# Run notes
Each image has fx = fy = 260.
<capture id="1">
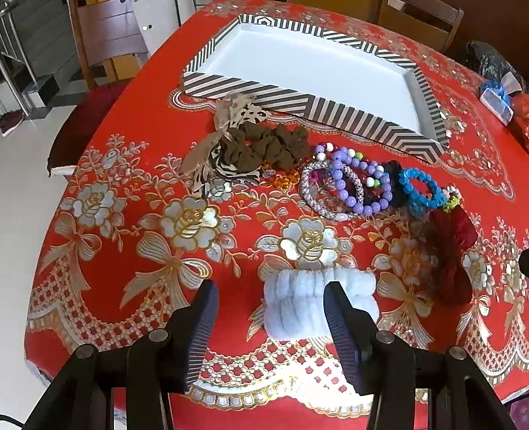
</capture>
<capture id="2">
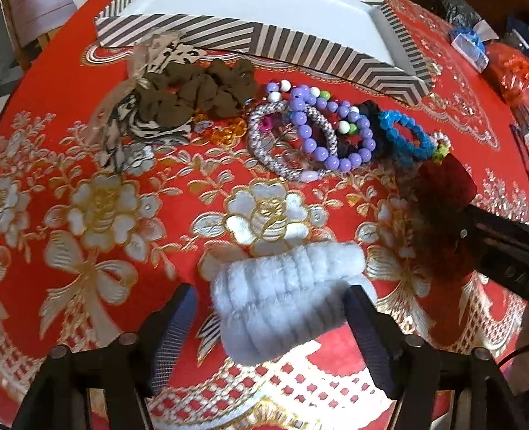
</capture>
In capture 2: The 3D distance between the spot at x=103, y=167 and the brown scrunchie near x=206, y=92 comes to 8 centimetres.
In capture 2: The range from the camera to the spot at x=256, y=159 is 16 centimetres.
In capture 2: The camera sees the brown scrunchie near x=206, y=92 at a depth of 15 centimetres.
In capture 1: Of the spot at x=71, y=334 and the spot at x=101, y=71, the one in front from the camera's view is the spot at x=71, y=334.
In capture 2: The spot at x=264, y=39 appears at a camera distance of 18 centimetres.
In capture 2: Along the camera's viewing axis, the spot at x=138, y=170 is 15 centimetres out.
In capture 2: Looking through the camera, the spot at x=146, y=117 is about 14 centimetres away.
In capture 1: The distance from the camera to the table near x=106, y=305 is 17 centimetres.
